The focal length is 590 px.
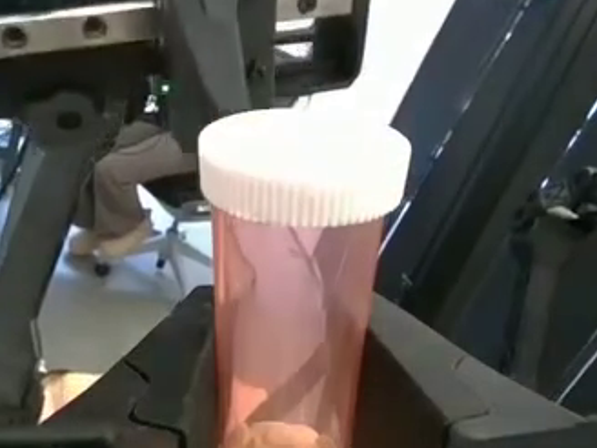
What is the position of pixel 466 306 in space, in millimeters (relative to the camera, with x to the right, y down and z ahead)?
(151, 75, 565)

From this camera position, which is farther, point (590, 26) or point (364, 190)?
point (590, 26)

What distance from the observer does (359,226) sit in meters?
0.075

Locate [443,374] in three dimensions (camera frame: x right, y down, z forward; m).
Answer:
(0.017, 0.018, 0.074)

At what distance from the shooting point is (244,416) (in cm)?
8.6

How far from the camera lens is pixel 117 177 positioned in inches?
80.49

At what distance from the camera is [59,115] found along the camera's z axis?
0.555ft

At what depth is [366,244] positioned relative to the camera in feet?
0.254

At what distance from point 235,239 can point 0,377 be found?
452 mm

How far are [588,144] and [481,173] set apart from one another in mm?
2137

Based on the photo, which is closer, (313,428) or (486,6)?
(313,428)

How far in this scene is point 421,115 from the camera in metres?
3.030

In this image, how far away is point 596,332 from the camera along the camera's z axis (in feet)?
7.323

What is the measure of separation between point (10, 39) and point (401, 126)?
3.064m

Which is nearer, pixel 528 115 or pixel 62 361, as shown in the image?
pixel 528 115

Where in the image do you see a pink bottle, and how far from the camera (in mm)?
(293, 352), 81 mm

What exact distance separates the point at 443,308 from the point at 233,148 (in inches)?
20.29

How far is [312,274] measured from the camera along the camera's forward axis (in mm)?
76
